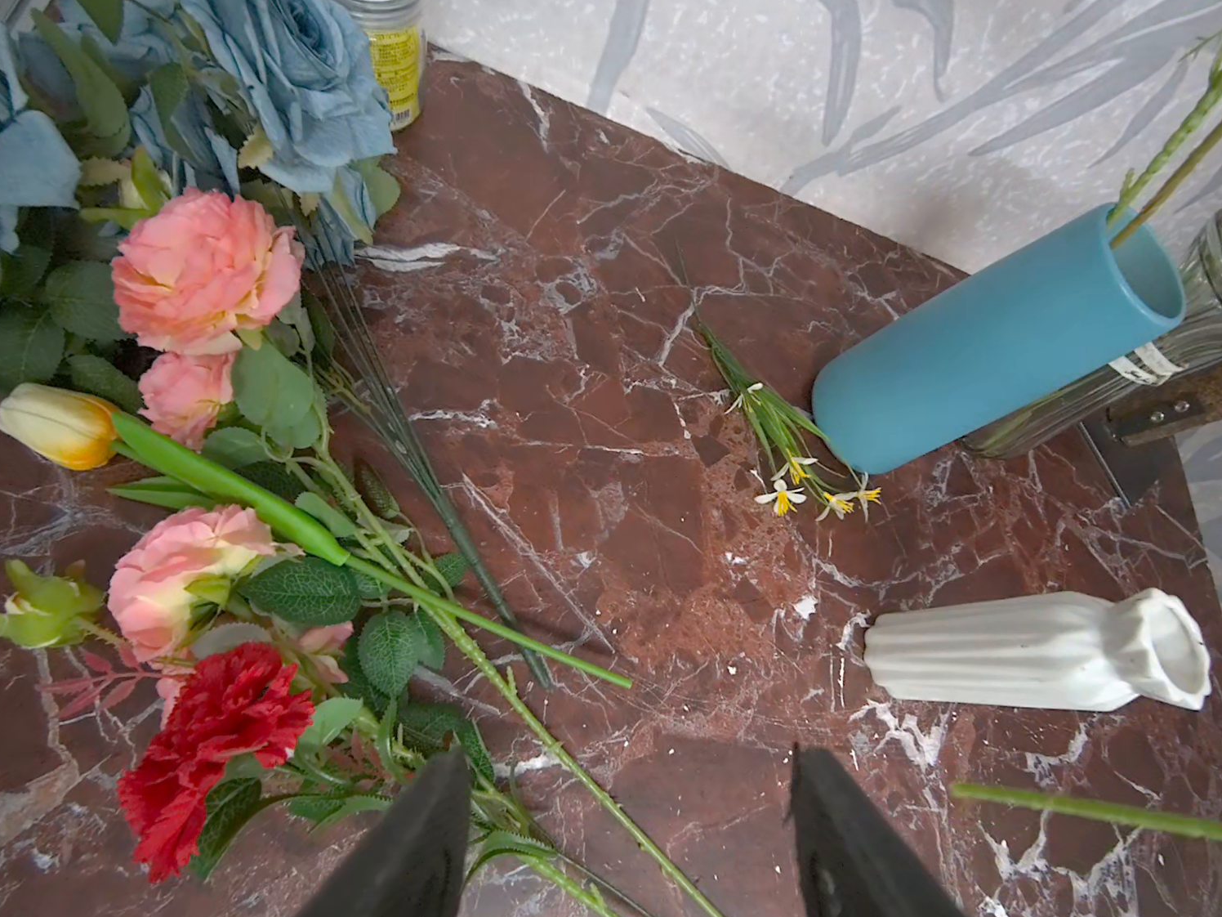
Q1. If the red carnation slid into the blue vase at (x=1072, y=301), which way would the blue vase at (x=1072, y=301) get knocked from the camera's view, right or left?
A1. Right

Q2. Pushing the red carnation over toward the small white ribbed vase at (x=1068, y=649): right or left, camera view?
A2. Right

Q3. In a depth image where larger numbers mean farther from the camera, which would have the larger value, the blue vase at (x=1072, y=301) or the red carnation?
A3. The blue vase

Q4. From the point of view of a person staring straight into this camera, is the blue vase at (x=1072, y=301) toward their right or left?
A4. Left

